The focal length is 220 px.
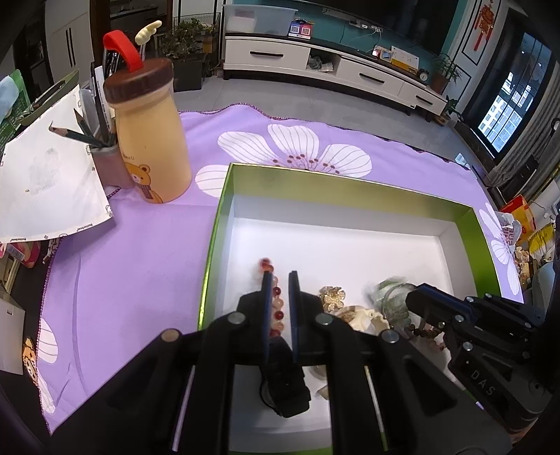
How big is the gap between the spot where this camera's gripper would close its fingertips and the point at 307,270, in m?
0.068

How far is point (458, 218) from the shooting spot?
20.1 centimetres

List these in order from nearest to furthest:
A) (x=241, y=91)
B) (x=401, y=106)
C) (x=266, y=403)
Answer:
(x=266, y=403)
(x=241, y=91)
(x=401, y=106)

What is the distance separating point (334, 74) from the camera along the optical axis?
134.3 cm

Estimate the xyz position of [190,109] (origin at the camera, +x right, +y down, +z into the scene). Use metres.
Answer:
(-0.544, -0.684, 1.095)

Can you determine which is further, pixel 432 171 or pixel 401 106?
pixel 401 106

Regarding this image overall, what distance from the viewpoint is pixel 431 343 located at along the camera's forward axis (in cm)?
15.5

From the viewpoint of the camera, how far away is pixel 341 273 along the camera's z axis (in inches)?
7.73

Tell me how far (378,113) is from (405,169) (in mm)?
1517

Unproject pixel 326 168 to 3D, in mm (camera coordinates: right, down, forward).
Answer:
(62, -72, 277)

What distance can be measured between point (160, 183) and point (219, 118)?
0.526ft

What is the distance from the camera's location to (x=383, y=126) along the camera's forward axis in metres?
1.353

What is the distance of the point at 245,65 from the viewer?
125.4 centimetres

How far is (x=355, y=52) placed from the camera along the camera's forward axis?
3.962ft

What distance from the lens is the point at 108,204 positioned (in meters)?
0.163

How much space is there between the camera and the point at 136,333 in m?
0.135

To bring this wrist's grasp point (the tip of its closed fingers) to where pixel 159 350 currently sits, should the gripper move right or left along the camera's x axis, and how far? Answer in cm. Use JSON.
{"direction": "left", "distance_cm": 4.2}

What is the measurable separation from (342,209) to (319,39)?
6.162 feet

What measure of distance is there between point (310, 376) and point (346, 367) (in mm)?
119

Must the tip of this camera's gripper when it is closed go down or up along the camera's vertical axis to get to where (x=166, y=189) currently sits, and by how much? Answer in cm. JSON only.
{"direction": "up", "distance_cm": 6.8}

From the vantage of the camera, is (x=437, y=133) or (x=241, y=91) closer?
(x=241, y=91)

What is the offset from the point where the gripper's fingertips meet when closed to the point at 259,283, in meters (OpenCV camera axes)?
(-0.017, 0.018, 0.050)

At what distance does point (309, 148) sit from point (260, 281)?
202 mm

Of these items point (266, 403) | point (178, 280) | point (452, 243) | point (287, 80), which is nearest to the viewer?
point (266, 403)

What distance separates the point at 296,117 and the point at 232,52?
72.6 cm

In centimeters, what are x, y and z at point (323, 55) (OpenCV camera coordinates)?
(34.3, -129.4, 128.0)

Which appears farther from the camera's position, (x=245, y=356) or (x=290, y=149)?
(x=290, y=149)
